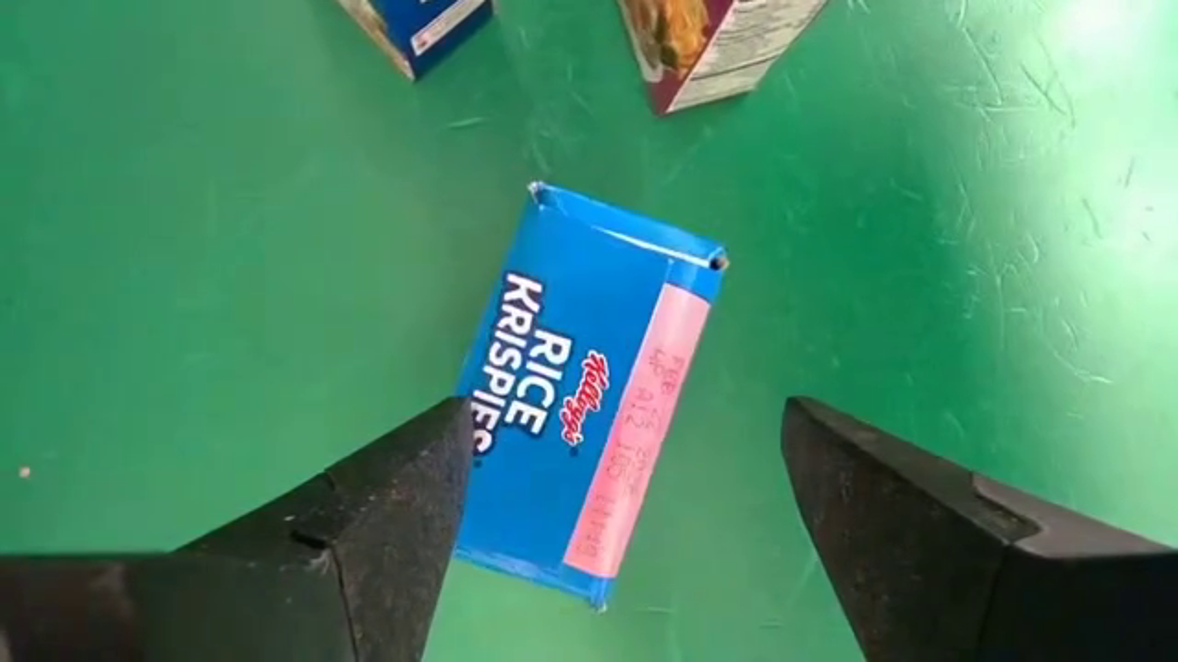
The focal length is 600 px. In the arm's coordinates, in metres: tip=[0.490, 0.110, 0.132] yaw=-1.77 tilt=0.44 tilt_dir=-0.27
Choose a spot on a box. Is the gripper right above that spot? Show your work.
Box: at (578, 359)
Where the gripper would land: (633, 423)
Offset right in the picture: about -0.011 m
Offset up in the picture: about 0.013 m
Picture right, in the arm's axes = (cos(yaw), sin(yaw)) = (cos(-1.77), sin(-1.77)) = (-0.198, -0.980)
Picture up, in the arm's axes = (-sin(yaw), cos(yaw)) = (0.980, -0.198)
Move = offset right * picture right + offset up * picture up = -0.011 * (-0.198, -0.980) + 0.013 * (0.980, -0.198) = (0.015, 0.008) m
Target = tip + move = (0.490, 0.110) + (0.015, 0.008) = (0.505, 0.118) m
Distance to move = sqrt(0.015^2 + 0.008^2) = 0.017 m
Lined up (within 0.02 m)? 0.017 < 0.02, so yes
